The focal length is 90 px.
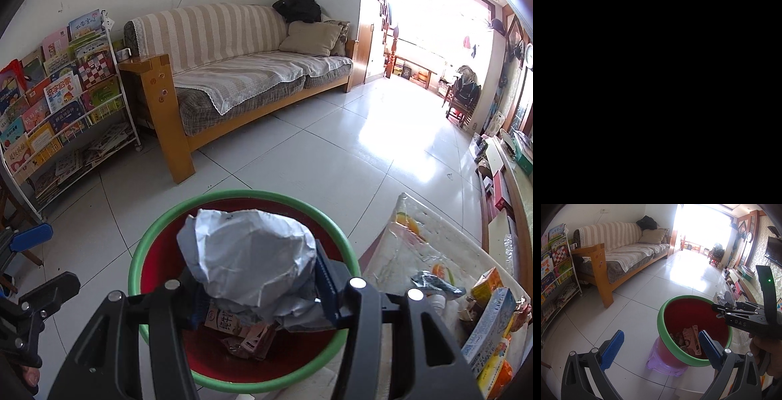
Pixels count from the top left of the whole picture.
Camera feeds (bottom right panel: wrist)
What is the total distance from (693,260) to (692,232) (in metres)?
2.32

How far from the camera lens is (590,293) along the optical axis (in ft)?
2.88

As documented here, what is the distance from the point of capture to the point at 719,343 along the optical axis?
2.93 inches

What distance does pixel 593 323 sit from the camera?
0.64 meters

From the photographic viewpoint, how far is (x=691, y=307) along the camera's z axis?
34.3 centimetres

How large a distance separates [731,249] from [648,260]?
9.233ft

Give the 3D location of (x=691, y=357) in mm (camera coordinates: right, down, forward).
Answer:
(61, 107, 164)

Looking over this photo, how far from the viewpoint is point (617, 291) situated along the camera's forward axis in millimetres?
972

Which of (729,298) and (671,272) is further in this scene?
(671,272)

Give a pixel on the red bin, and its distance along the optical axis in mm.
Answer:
[670, 347], 179 mm

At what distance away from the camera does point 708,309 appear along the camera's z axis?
0.32 metres

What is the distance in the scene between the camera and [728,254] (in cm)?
209.6

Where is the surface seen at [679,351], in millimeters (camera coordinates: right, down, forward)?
(36, 94, 170)

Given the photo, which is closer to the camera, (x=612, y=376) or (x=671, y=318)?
(x=671, y=318)

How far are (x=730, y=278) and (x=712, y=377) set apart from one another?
190.8 centimetres

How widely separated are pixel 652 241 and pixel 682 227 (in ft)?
6.63

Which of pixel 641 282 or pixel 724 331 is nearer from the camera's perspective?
pixel 724 331

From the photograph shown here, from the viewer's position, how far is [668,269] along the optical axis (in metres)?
1.57
